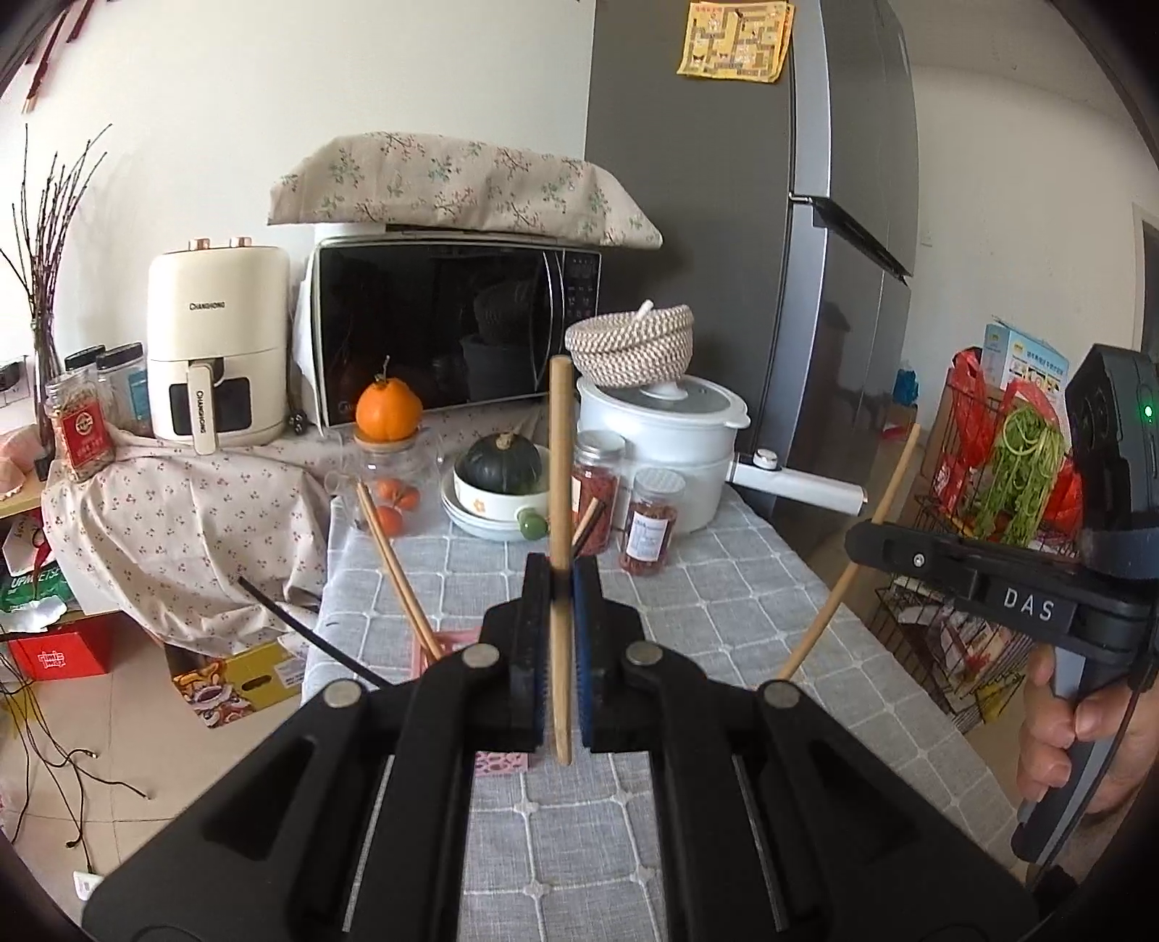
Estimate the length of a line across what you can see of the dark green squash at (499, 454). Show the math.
Real size ≈ 7.7 cm
Edges: (499, 433), (499, 493)
Size in the image = 493 - 433 = 60 px
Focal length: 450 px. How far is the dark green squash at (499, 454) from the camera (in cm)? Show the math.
Depth = focal length · real size / size in the image = 450 · 7.7 / 60 = 57.8 cm
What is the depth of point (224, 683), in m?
0.473
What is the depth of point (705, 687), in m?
0.067
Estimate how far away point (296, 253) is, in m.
0.672
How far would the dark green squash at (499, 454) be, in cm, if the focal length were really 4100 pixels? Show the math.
Depth = focal length · real size / size in the image = 4100 · 7.7 / 60 = 526.2 cm
